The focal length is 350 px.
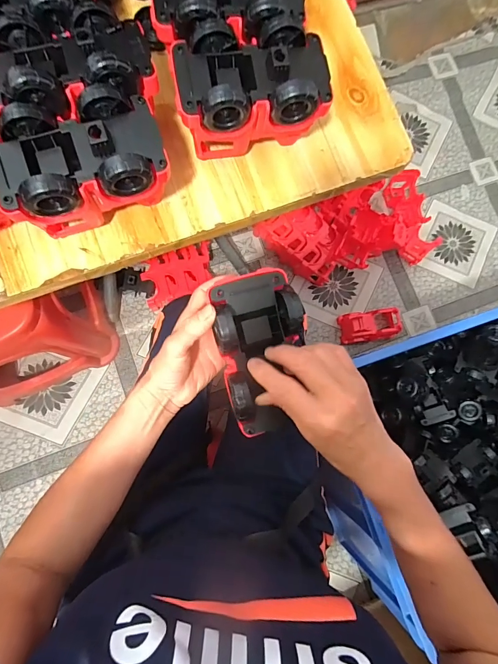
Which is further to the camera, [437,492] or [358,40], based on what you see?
[437,492]

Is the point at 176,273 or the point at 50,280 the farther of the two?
the point at 176,273

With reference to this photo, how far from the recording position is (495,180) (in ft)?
3.653

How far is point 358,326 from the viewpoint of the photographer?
2.976 feet

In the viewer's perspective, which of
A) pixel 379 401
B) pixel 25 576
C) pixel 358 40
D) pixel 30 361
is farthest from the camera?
pixel 30 361

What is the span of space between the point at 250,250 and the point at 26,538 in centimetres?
81.8

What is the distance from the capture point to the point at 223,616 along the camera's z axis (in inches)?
8.67

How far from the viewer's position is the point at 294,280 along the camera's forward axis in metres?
0.989

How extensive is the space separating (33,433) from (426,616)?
0.868 meters

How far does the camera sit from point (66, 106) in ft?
1.062

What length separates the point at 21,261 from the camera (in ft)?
1.252

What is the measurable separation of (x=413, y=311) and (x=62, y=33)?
95.1 cm

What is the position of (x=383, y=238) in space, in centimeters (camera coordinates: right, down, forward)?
(34.0, -23.6, 90.4)

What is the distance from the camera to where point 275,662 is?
0.196 m

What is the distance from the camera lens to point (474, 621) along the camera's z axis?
0.284 m

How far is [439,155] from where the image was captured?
1.107 m

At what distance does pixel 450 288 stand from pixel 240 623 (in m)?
1.053

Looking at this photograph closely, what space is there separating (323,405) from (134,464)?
21.6cm

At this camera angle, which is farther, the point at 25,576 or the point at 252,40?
the point at 252,40

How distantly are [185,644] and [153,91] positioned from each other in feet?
1.433

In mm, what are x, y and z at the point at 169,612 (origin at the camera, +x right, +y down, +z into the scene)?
(-49, 173, 210)

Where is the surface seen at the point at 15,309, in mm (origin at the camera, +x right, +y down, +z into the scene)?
(-391, -37, 581)

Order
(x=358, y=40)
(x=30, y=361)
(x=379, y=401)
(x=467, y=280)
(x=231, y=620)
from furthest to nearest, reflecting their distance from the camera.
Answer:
(x=467, y=280)
(x=30, y=361)
(x=379, y=401)
(x=358, y=40)
(x=231, y=620)
